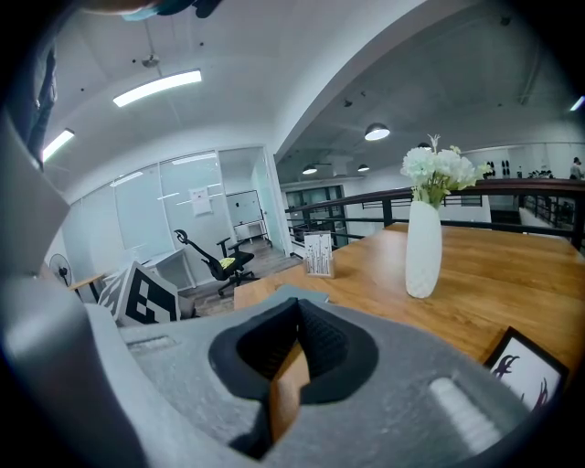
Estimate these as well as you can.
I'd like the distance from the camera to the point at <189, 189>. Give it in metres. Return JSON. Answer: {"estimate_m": 2.09}
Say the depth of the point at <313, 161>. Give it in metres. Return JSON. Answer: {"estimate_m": 5.03}
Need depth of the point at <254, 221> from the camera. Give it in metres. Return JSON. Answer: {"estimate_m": 3.90}
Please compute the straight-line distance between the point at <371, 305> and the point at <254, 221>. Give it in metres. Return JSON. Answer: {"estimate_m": 3.90}
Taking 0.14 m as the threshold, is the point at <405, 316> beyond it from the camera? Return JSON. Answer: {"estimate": true}
